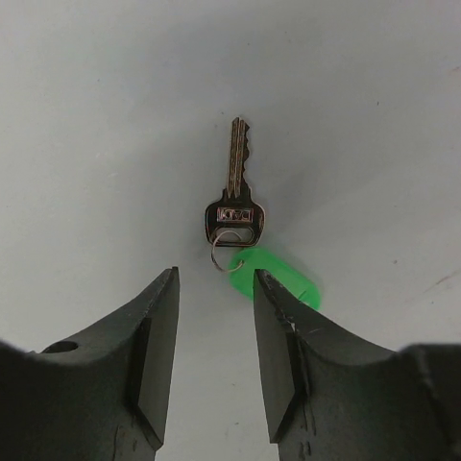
Query: If the gripper were moved 0.92 centimetres forward, would its fingertips stop short of the black-tagged key at 236,213?
Options: Yes | No
Result: Yes
Query: How should the gripper move sideways to get away from the green tag at 255,258: to the left or to the right?
Options: right | left
Result: left
Query: So if the black-tagged key at 236,213 were to go to where the green tag at 255,258 is, what's that move in the camera's left/right, up/down and forward/back? Roughly is fine.
Result: Right 1 centimetre, then down 2 centimetres, then forward 1 centimetre.
